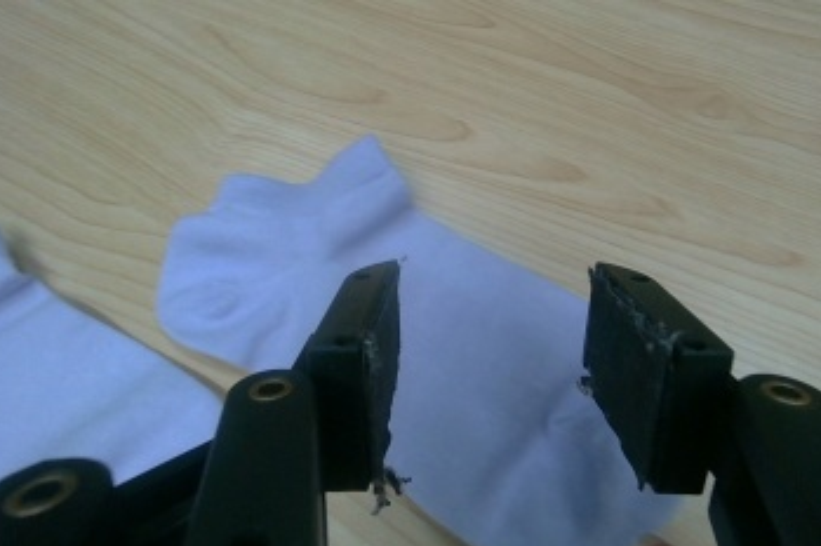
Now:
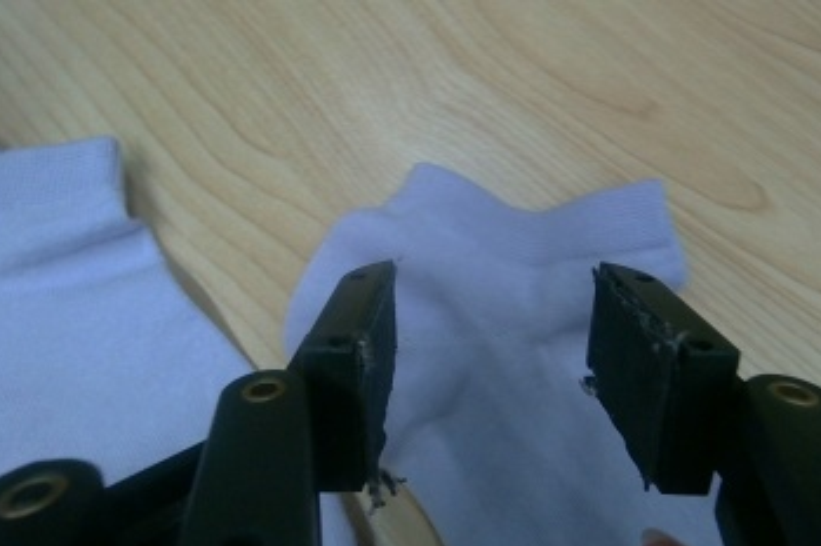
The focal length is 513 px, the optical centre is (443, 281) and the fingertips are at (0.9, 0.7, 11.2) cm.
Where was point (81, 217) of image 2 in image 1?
out of view
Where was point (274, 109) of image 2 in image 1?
[112, 174]
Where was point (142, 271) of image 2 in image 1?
[41, 307]
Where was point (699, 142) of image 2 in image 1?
[417, 106]
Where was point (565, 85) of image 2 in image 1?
[318, 97]
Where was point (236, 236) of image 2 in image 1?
[106, 265]
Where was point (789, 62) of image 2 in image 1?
[466, 39]
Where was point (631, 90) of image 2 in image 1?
[364, 87]
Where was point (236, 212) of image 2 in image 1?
[103, 250]
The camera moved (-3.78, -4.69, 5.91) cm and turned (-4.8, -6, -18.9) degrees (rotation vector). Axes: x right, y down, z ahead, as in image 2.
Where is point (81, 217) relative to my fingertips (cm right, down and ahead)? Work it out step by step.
Match in image 1: out of view, so can't triangulate
Depth ~ 13.0 cm
Right of the camera = (x - centre x) * depth / focal length = (81 - 443) * 13.0 / 513 = -9.2 cm
Down from the camera = (y - centre y) * depth / focal length = (217 - 281) * 13.0 / 513 = -1.6 cm
Offset = (right, down, depth) - fingertips = (-9.2, -1.6, 13.0) - (0.9, 0.7, 11.2) = (-10.1, -2.3, 1.8) cm
Would closing now pinch that exact spot? no
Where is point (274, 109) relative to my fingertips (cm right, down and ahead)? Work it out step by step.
Match in image 1: (112, 174)
Lens distortion: small
Corrected for the turn = (112, 174) rotated by (4.8, 6, 18.9) degrees = (231, 45)
Parallax in y = 45 - 109 = -64 px
Pixels from centre = 45 - 281 = -236 px
Depth = (focal length * move down - pixels from centre * move ahead) / parallax = (513 * (-4.69) - (-236) * 5.91) / (-64) = (-2405.97 - (-1394.76)) / (-64) = -1011.21 / (-64) = 15.8 cm
Right of the camera = (x - centre x) * depth / focal length = (274 - 443) * 15.8 / 513 = -5.2 cm
Down from the camera = (y - centre y) * depth / focal length = (109 - 281) * 15.8 / 513 = -5.3 cm
Offset = (right, down, depth) - fingertips = (-5.2, -5.3, 15.8) - (0.9, 0.7, 11.2) = (-6.1, -6.0, 4.6) cm
Would closing now pinch that exact spot? no
